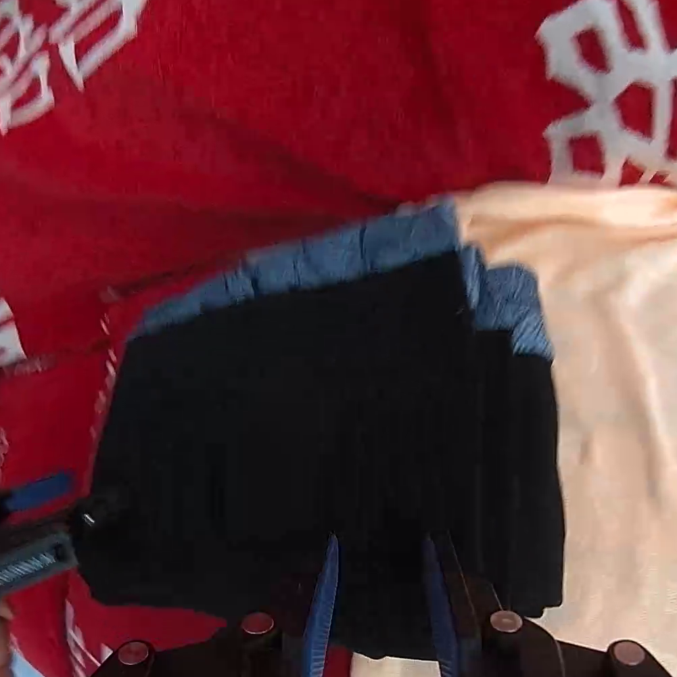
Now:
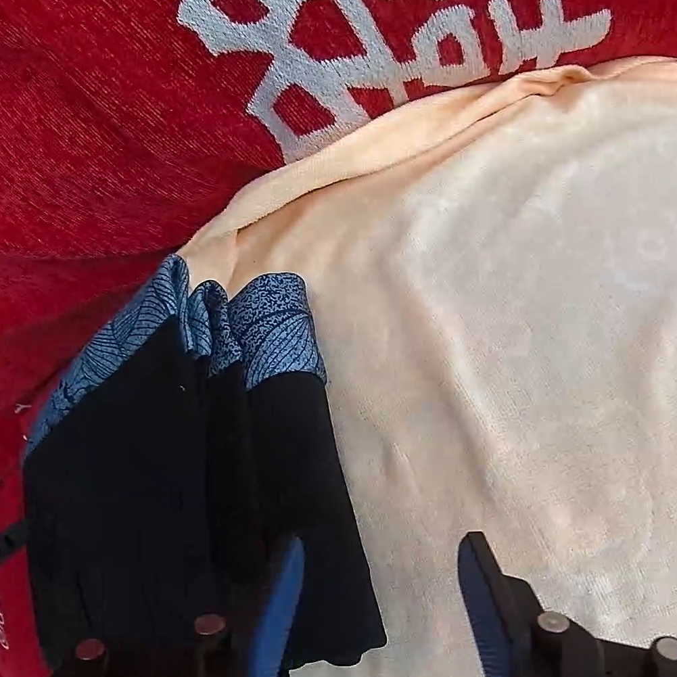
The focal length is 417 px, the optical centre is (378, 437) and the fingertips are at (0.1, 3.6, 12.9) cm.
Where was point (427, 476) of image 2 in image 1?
[613, 473]
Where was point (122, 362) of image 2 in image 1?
[366, 274]
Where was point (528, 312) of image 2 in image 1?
out of view
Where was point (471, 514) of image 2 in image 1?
[642, 510]
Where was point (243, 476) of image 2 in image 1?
[500, 425]
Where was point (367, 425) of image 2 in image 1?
[573, 419]
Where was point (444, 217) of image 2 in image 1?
[651, 284]
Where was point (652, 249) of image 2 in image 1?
out of view
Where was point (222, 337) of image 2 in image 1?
[484, 299]
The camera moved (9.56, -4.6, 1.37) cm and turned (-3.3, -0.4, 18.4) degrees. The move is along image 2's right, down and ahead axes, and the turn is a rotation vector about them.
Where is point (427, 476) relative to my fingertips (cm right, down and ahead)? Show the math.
Same point in image 1: (613, 473)
Lens distortion: too large to triangulate
Depth by eye ≈ 16.8 cm
Right of the camera = (x − centre x) × depth / focal length = (427 − 378) × 16.8 / 417 = 2.0 cm
Down from the camera = (y − centre y) × depth / focal length = (476 − 437) × 16.8 / 417 = 1.6 cm
From the fingertips = (right, down, depth) − fingertips = (2.0, 1.6, 16.8) − (0.1, 3.6, 12.9) = (1.9, -2.0, 3.9) cm
Between the fingers? no
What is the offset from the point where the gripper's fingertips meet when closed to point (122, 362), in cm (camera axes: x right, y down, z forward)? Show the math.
Same point in image 1: (366, 274)
Lens distortion: too large to triangulate
Depth by eye ≈ 17.9 cm
Right of the camera ≈ -12.9 cm
Down from the camera ≈ -3.8 cm
From the fingertips = (right, down, depth) − fingertips = (-12.9, -3.8, 17.9) − (0.1, 3.6, 12.9) = (-13.0, -7.4, 5.0) cm
Between the fingers? no
